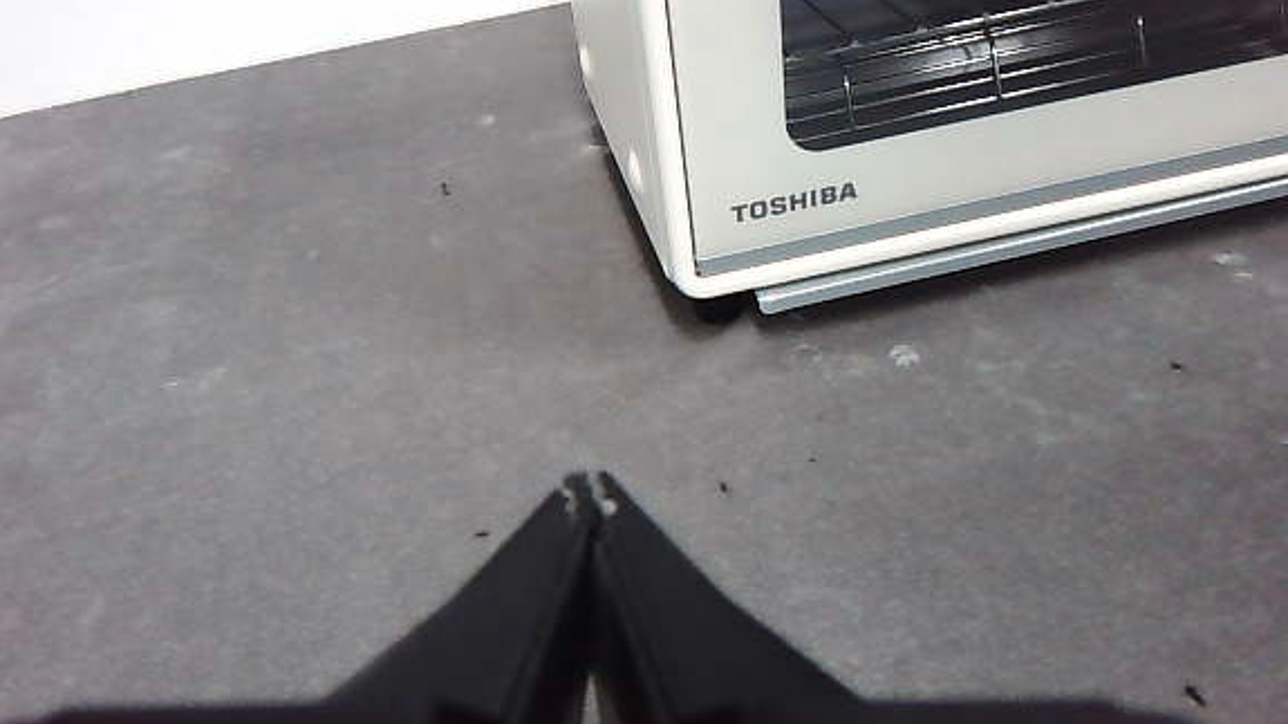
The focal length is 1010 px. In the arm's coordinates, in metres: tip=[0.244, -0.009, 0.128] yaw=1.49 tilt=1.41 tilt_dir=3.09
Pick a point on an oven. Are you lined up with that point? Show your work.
Oven: at (971, 63)
Where the gripper would land if lowered straight down: below the image
Gap right in the image ≈ 0.113 m
Gap up in the image ≈ 0.215 m
Image right, in the arm's axes = (cos(yaw), sin(yaw)) = (cos(1.49), sin(1.49)) = (0.081, 0.997)
Image up, in the arm's axes = (-sin(yaw), cos(yaw)) = (-0.997, 0.081)
Move = gap right × image right + gap up × image up = 0.113 × (0.081, 0.997) + 0.215 × (-0.997, 0.081) = (-0.205, 0.130) m
Goal = tip + move = (0.244, -0.009) + (-0.205, 0.130) = (0.039, 0.121) m
Distance to move = √((-0.205)² + 0.130²) = 0.243 m
Lined up (within 0.02 m)? 0.243 ≥ 0.02, so no
